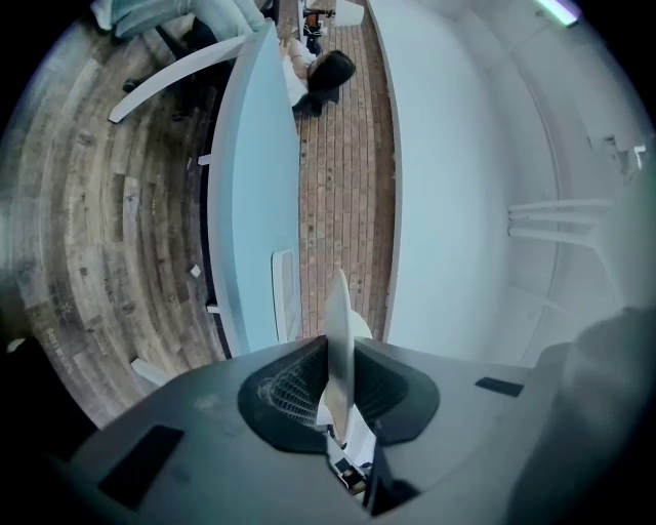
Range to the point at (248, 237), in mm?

approx. 291 millimetres

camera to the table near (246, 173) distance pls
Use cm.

approx. 25.6 centimetres

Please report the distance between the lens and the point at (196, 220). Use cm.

approx. 89.6 centimetres

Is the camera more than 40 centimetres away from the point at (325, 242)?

yes

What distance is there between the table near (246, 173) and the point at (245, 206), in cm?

approx. 6.6 centimetres

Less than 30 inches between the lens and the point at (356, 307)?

no

